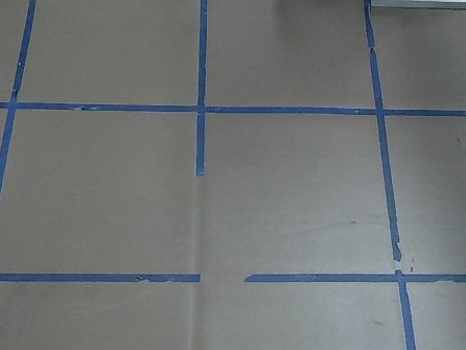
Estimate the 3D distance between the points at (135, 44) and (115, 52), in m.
0.03
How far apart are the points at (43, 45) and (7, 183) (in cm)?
21.8
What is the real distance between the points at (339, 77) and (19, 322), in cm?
51.8
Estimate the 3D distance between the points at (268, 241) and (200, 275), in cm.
9.2
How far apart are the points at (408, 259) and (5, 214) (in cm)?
48.8
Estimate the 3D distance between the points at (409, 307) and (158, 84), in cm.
44.0
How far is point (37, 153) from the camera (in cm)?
92.7
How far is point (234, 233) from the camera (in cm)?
88.0
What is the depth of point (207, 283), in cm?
85.0
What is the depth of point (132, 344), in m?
0.81
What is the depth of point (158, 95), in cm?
98.0
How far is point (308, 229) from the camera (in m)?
0.89
